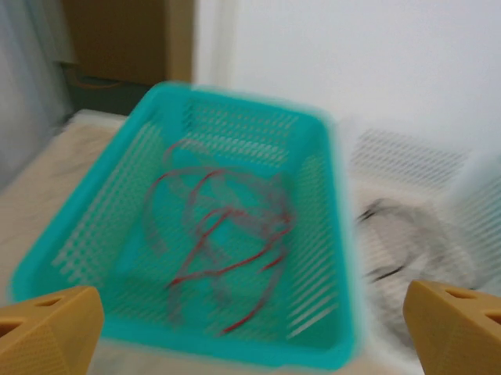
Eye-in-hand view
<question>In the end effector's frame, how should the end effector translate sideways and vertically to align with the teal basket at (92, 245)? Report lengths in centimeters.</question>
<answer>Left: 15.8 centimeters; down: 11.7 centimeters.</answer>
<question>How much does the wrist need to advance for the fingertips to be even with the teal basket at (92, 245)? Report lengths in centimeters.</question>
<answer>Approx. 17.7 centimeters.</answer>
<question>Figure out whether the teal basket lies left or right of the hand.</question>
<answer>Left.</answer>
